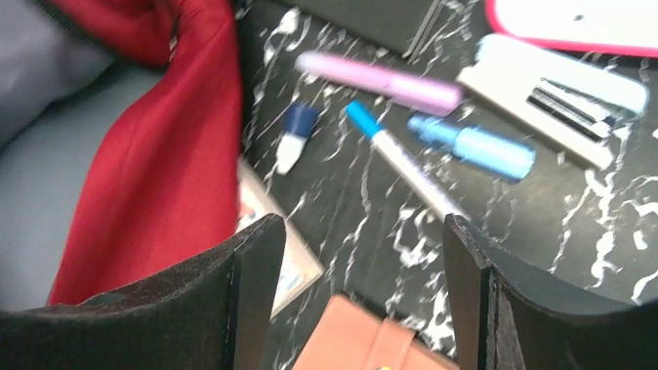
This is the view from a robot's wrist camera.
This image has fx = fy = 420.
Q: If the blue marker at <472, 144> is dragged toward the tan wallet, which side of the blue marker at <472, 144> trails, right or left?
A: right
Q: A vertical partition drawn in the image halfway between the blue marker at <472, 144> and the tan wallet splits the picture in two. Which part holds the blue marker at <472, 144>: right or left?
A: right
